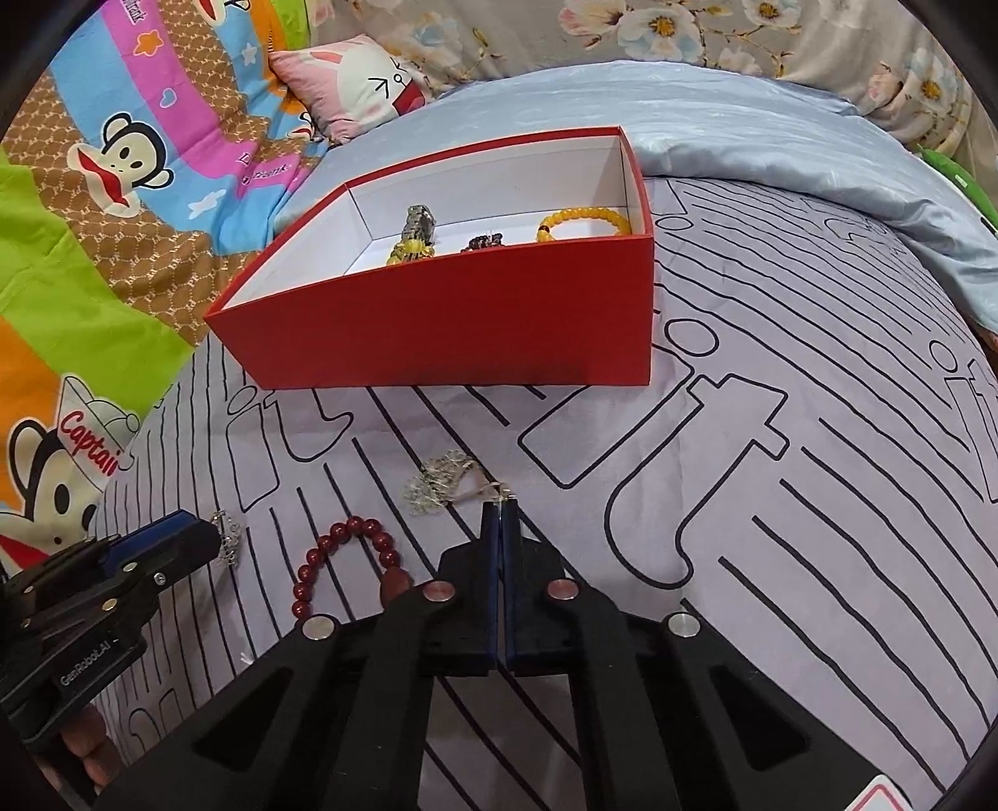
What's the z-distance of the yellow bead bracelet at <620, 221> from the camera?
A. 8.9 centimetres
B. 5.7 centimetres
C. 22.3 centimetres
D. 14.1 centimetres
C
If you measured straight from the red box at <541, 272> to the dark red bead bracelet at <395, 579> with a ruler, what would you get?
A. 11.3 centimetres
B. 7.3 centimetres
A
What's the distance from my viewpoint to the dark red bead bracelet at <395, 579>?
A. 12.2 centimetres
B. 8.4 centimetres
A
